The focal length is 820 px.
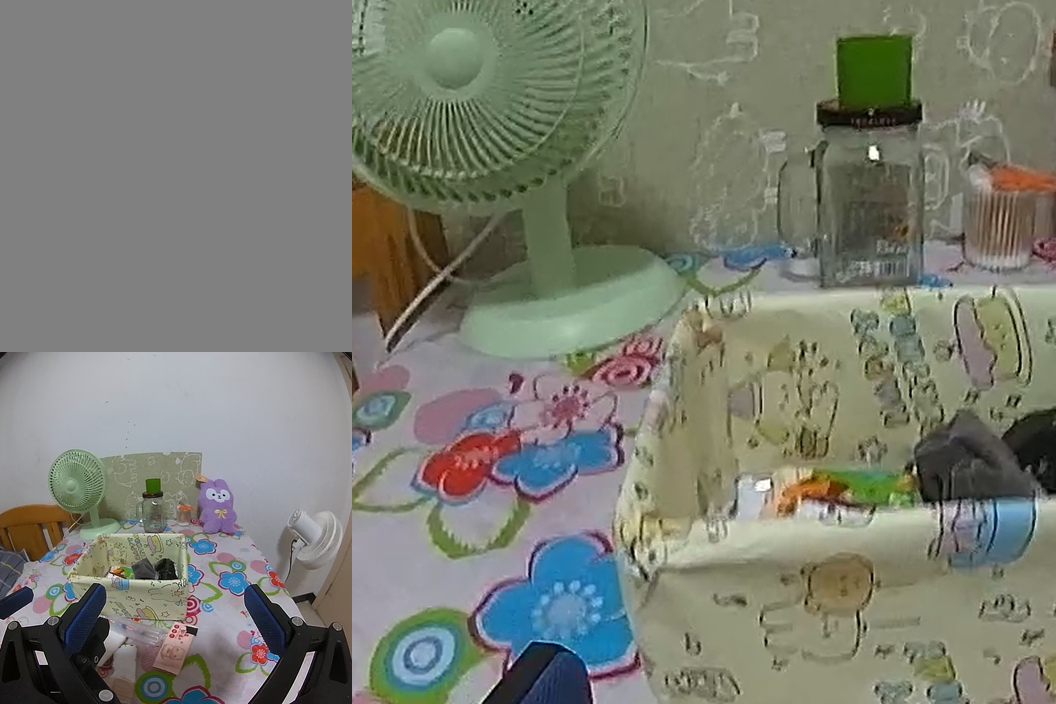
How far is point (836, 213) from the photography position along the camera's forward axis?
0.537 m

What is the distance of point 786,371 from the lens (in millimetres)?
349

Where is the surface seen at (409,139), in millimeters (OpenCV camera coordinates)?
(-180, -124, 452)

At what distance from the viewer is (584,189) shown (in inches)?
27.49

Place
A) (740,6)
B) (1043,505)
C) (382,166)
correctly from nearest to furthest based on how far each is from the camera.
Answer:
(1043,505) < (382,166) < (740,6)

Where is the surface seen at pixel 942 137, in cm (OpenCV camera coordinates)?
(19.2, -18.1, 64.5)

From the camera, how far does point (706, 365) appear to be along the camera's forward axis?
0.339m

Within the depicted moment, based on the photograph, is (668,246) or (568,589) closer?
(568,589)

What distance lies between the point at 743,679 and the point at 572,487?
0.640 ft

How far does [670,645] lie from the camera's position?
0.228m

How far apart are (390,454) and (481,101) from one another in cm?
20.7

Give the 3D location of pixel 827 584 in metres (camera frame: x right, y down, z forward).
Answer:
(0.032, 0.063, 0.213)

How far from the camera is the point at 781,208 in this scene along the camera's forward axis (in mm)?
687

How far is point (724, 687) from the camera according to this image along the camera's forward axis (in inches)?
9.21

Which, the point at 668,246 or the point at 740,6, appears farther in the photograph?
the point at 668,246

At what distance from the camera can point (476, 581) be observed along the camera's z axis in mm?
354

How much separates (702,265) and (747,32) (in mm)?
194

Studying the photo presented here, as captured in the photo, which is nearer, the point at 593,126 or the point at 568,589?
the point at 568,589

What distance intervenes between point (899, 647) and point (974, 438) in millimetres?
90

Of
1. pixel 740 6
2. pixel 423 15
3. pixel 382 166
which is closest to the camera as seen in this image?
pixel 423 15

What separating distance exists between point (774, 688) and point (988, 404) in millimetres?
171

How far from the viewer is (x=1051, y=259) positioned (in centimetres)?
61.7

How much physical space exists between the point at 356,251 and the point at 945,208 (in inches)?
20.72
